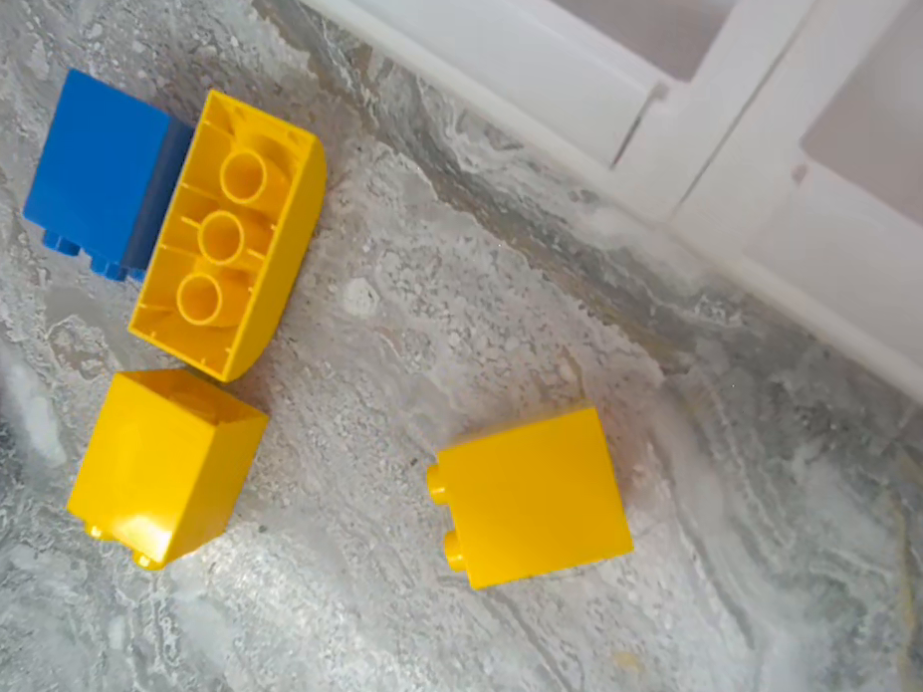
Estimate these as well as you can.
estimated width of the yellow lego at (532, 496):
4 cm
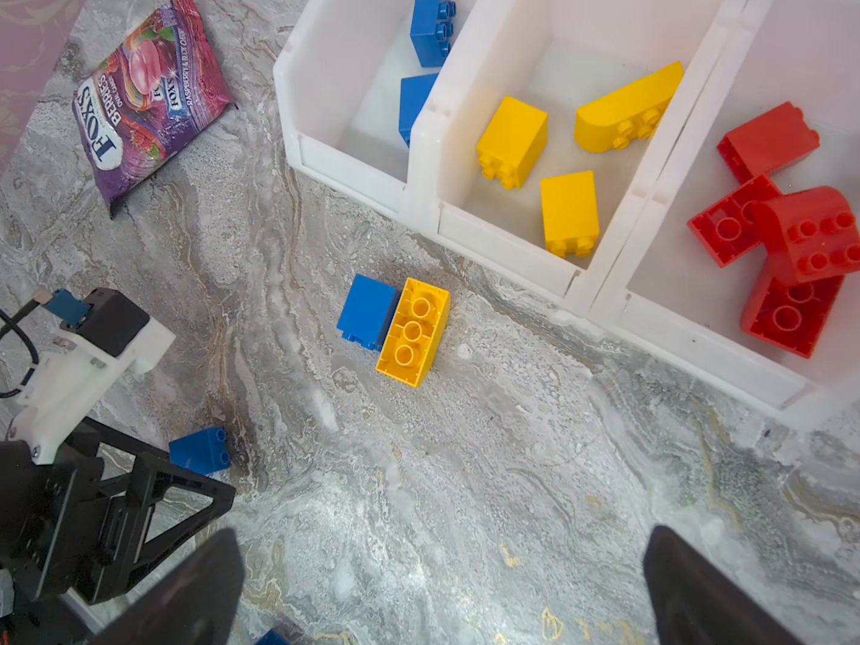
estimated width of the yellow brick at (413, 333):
4 cm
